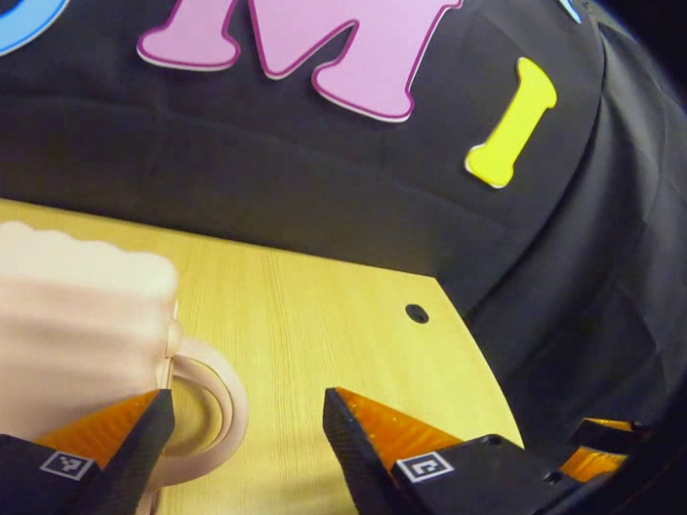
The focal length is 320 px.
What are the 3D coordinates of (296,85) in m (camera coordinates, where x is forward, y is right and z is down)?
(0.336, -0.044, -0.245)

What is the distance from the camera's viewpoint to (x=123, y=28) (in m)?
0.20

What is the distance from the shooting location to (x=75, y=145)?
29.2 cm

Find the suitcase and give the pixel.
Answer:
[18, 336]

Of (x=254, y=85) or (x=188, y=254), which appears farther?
(x=188, y=254)

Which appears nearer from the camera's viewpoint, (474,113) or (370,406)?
(370,406)

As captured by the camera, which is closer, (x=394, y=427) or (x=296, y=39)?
(x=394, y=427)

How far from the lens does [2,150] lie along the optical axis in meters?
0.23

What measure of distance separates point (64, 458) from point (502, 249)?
2.802 feet

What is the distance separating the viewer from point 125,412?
0.09m

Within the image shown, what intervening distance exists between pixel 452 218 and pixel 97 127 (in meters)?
0.64

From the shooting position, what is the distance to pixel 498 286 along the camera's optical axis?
88.4 cm

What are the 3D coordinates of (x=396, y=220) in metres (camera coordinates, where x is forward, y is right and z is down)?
(0.563, 0.099, -0.074)

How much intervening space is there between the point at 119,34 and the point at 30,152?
261mm

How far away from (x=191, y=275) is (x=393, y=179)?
36.1cm

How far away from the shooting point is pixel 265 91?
1.091ft

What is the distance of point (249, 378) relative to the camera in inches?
13.13

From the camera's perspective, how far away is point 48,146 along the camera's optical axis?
273 millimetres
